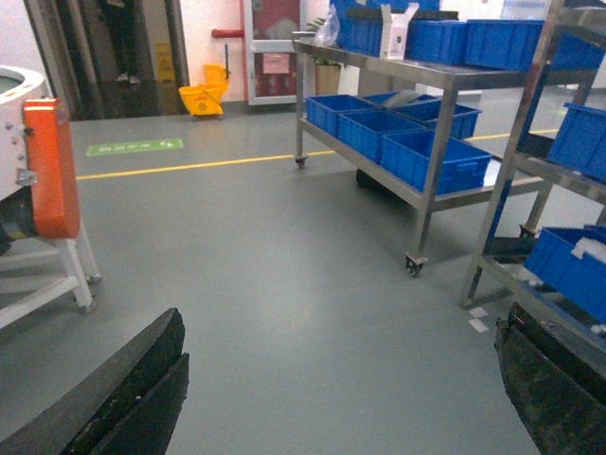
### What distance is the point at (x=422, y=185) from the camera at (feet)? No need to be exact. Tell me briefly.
Estimated at 6 feet.

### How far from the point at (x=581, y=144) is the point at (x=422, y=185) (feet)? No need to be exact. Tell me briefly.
About 2 feet apart.

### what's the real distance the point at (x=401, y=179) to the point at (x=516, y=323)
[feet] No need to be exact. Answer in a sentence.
It comes to 6 feet.

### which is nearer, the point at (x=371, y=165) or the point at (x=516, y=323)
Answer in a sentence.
It looks like the point at (x=516, y=323) is nearer.

